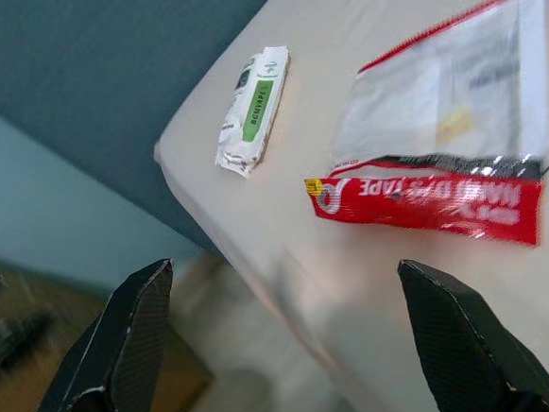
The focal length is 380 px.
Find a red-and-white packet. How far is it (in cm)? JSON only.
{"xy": [439, 146], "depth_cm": 23.4}
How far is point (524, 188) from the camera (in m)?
0.177
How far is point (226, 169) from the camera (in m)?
0.357
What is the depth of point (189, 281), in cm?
82.2
